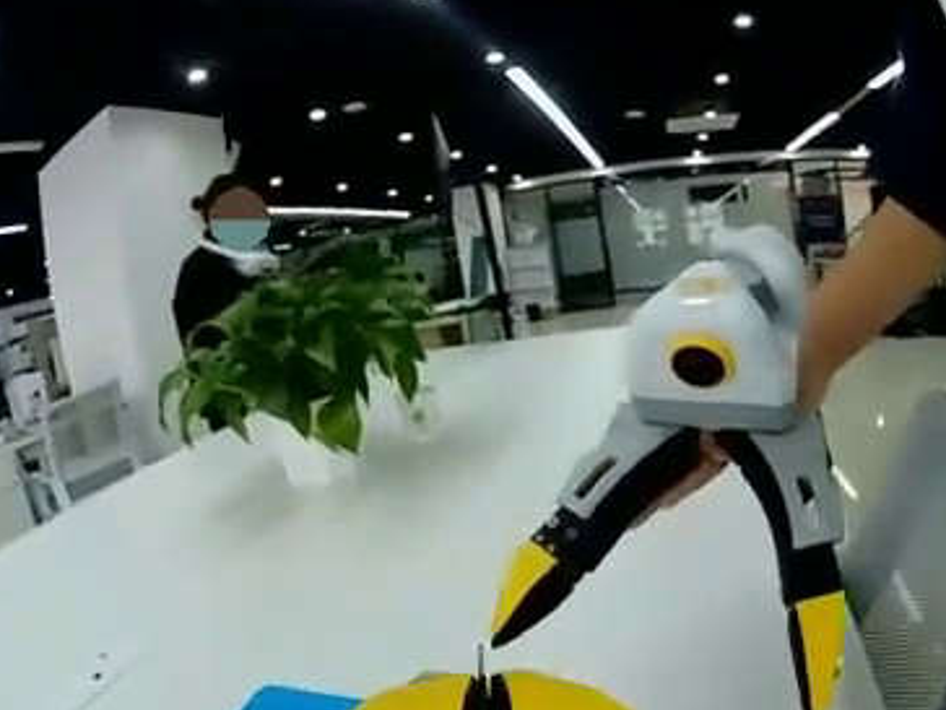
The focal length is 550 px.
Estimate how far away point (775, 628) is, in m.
0.322
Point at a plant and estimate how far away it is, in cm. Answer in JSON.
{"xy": [294, 352], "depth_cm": 65.0}
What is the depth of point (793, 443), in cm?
20.8
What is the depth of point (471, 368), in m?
1.480
